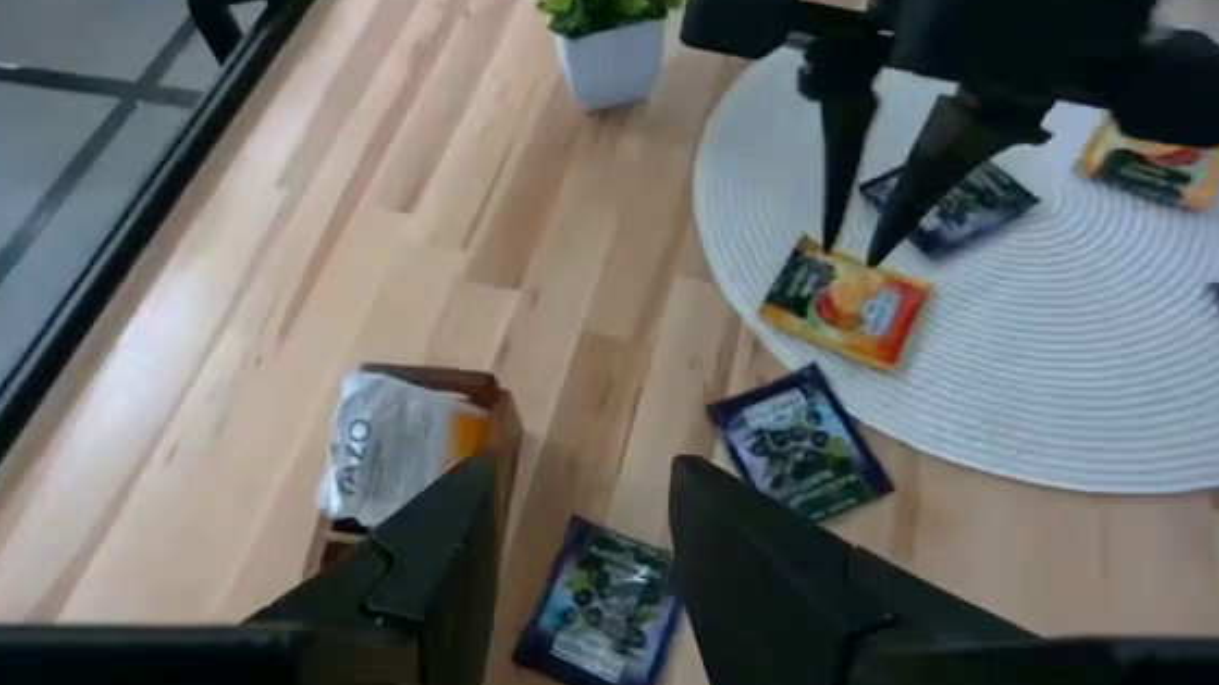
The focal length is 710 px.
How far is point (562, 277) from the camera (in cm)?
43.9
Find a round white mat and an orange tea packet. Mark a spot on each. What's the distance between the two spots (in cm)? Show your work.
Round white mat: at (1052, 383), depth ≈ 35.8 cm
Orange tea packet: at (850, 307), depth ≈ 39.5 cm
Offset across the image ≈ 9.8 cm
Depth offset = 39.5 − 35.8 = 3.7 cm
Straight-line distance = √(offset across the image² + depth offset²) = √(9.8² + 3.7²) = 10.5 cm
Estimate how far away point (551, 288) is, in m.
0.436
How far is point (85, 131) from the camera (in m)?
1.987
